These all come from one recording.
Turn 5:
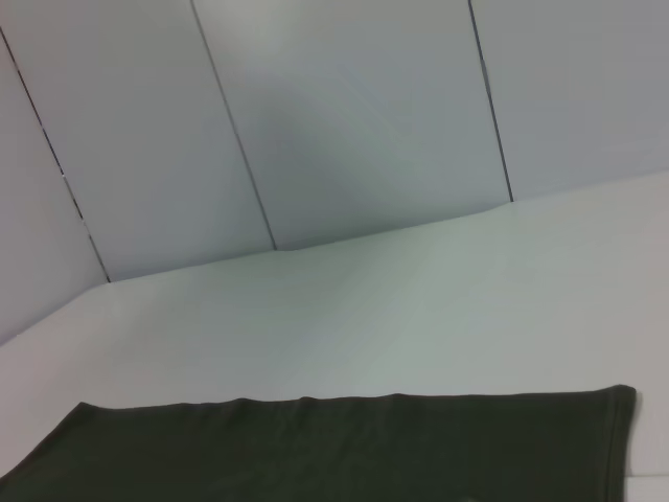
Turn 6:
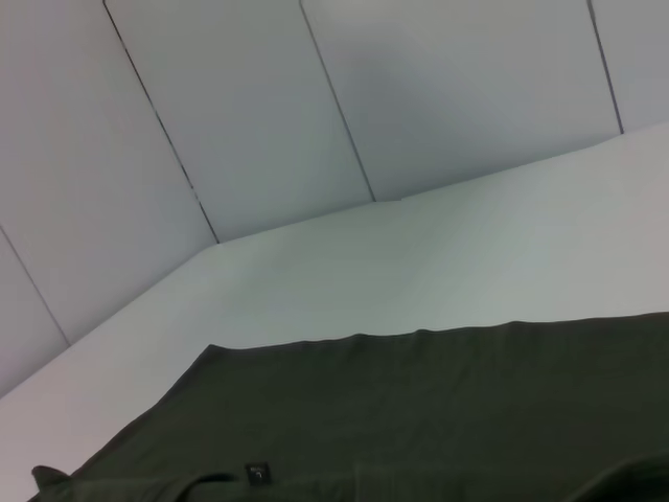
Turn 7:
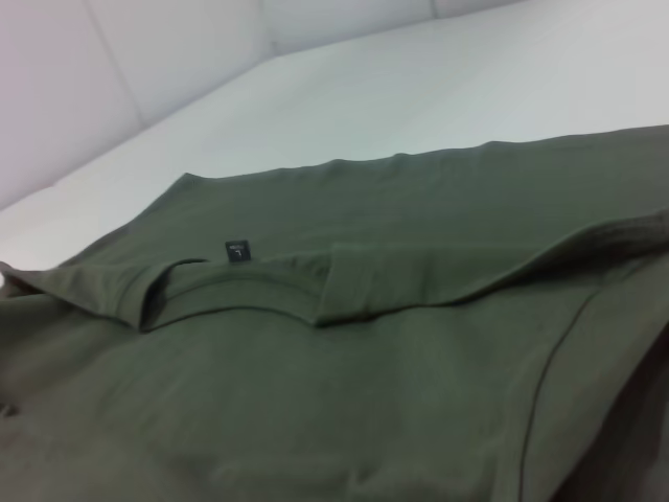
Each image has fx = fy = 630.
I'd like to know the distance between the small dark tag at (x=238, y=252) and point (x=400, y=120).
Roughly 29.5 cm in a straight line.
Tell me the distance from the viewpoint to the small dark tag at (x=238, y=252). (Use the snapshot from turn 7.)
That's 47.1 cm.
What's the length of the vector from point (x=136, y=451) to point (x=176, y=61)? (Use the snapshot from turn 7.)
Estimated: 99.9 cm.
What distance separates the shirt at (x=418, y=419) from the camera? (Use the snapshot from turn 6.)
Around 44.9 cm.
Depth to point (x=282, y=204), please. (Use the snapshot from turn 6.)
Around 119.2 cm.
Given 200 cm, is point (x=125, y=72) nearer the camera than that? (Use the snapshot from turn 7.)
yep
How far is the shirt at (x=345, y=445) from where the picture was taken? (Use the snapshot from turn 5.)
Depth: 47.2 cm.
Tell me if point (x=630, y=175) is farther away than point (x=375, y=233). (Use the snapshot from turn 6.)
nope
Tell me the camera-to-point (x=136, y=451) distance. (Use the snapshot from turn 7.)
Close to 32.4 cm.
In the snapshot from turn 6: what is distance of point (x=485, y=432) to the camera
Roughly 40.7 cm.
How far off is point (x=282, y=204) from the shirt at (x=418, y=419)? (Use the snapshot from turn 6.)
I get 79.0 cm.
